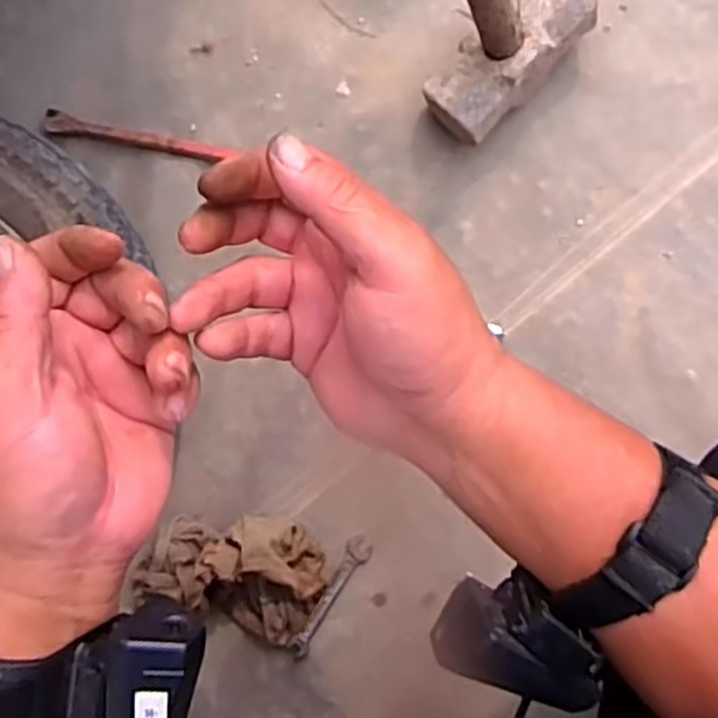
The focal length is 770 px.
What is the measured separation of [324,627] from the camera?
696 mm

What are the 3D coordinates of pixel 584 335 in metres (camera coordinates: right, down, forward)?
(0.200, -0.021, 0.685)

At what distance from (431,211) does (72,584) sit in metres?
0.48

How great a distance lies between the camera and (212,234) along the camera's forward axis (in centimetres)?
30.5

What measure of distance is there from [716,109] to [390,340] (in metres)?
0.56

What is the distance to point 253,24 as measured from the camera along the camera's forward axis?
696 millimetres

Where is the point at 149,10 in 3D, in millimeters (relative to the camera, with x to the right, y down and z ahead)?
(-189, -315, 690)

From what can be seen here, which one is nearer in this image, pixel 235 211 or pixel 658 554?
pixel 658 554

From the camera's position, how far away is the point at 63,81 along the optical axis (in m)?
0.70

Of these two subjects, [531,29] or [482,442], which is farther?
[531,29]

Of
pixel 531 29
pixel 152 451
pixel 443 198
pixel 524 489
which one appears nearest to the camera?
pixel 524 489

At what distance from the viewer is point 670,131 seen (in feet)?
2.25

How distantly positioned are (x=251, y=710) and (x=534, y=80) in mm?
606

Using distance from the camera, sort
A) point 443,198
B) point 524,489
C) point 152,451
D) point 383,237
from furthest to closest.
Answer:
point 443,198 → point 152,451 → point 524,489 → point 383,237

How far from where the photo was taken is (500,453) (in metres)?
0.29

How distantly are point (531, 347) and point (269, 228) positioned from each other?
1.330 feet

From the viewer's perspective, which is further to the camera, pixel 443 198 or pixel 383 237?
pixel 443 198

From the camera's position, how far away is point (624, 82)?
2.219 feet

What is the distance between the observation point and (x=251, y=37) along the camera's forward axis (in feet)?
2.29

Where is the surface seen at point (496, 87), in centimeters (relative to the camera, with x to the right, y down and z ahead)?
(11.2, -22.1, 62.6)

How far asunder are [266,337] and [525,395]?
0.11 meters

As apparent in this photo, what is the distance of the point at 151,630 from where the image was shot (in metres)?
0.30

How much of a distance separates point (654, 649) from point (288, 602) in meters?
0.44
